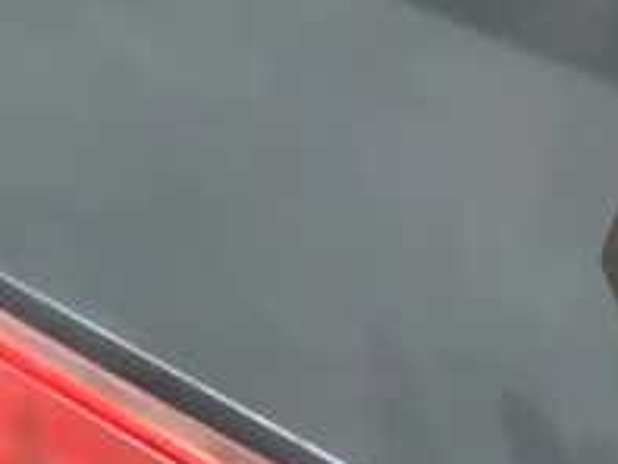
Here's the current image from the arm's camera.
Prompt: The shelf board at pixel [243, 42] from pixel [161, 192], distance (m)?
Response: 0.060 m

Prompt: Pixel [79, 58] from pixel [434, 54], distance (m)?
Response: 0.099 m

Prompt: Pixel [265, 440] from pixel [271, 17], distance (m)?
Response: 0.132 m

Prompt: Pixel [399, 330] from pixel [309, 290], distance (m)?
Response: 0.023 m

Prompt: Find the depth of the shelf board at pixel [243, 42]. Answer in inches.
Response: 11.4 in

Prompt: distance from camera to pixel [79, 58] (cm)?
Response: 27.9 cm

